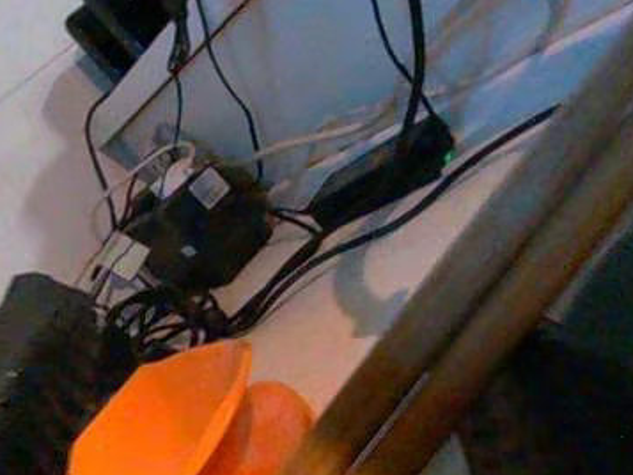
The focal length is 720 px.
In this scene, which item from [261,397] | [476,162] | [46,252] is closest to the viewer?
[261,397]

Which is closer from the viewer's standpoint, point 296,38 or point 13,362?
point 13,362

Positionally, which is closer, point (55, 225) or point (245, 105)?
point (245, 105)

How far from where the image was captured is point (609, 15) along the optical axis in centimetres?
45.4

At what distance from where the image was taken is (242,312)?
61.2 centimetres

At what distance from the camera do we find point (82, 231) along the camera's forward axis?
894 mm

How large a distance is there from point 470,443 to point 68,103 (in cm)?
91.4

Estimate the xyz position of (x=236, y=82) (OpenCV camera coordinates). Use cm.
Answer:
(-7.9, -15.1, 68.6)

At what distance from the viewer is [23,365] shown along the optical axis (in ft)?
0.232

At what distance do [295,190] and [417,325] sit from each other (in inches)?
26.00

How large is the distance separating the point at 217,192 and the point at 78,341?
0.672 m

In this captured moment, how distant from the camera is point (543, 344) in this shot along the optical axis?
0.086 m

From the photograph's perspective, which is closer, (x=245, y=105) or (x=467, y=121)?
(x=467, y=121)

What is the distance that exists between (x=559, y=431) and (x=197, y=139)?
29.90 inches

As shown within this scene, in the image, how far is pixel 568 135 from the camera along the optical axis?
3.41 inches

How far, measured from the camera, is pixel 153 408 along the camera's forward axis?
1.488 feet

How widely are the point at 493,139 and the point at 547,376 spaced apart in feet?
1.552

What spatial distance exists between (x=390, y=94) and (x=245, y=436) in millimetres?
328

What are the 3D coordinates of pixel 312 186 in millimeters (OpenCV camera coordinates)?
(-5, -51, 716)

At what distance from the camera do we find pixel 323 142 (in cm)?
67.2

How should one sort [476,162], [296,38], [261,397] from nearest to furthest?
[261,397]
[476,162]
[296,38]

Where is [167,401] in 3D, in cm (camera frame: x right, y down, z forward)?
(-9.7, 10.6, 44.8)

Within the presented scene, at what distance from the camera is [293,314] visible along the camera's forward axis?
55.4cm
